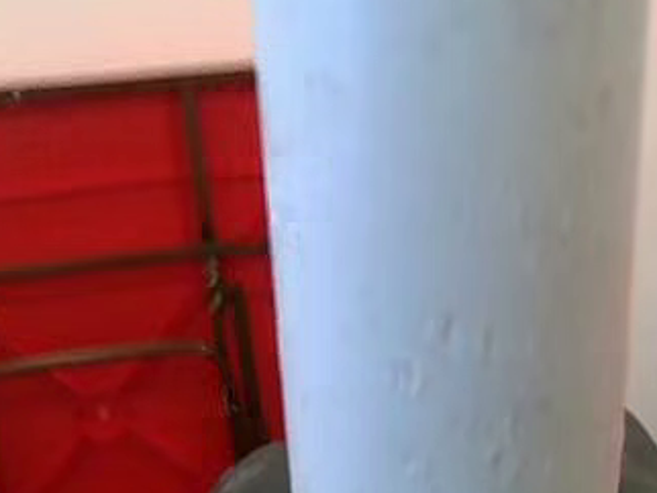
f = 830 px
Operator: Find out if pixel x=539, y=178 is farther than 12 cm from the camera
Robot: no
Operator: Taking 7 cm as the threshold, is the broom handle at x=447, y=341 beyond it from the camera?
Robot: no
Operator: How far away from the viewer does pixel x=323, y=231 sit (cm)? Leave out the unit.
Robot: 5.6
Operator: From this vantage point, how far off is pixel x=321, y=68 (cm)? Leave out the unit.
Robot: 5.4
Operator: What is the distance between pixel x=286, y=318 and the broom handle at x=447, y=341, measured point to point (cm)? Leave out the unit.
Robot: 1.3
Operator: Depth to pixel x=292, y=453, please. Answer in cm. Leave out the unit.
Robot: 6.1
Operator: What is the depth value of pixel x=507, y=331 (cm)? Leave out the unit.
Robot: 5.4
